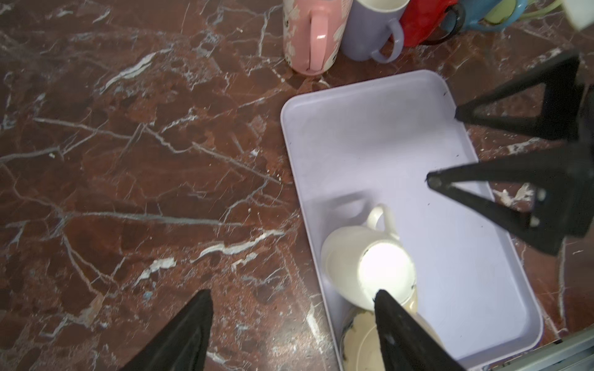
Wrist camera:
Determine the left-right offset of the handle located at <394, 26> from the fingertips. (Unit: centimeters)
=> Estimate: 13.3 cm right.
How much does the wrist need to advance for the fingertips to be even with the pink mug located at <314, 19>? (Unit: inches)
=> The pink mug located at <314, 19> is 8.4 in ahead.
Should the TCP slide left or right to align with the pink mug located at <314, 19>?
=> right
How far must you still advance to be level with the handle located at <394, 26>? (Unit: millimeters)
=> Close to 267 mm.
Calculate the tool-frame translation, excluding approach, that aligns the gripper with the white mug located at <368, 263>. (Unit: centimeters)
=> To line the gripper up with the white mug located at <368, 263> in its own frame, it should move 6.4 cm right and 5.1 cm down.
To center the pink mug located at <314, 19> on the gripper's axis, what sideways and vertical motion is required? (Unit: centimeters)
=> The sideways and vertical offset from the gripper's axis to the pink mug located at <314, 19> is 2.3 cm right and 13.5 cm up.
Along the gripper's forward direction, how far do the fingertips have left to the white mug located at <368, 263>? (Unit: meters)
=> 0.071 m from the fingertips.
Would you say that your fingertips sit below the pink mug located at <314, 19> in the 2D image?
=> Yes.
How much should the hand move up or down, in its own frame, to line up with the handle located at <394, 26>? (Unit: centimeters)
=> The up/down offset of the handle located at <394, 26> from the tool axis, in the tool frame, is 13.9 cm up.
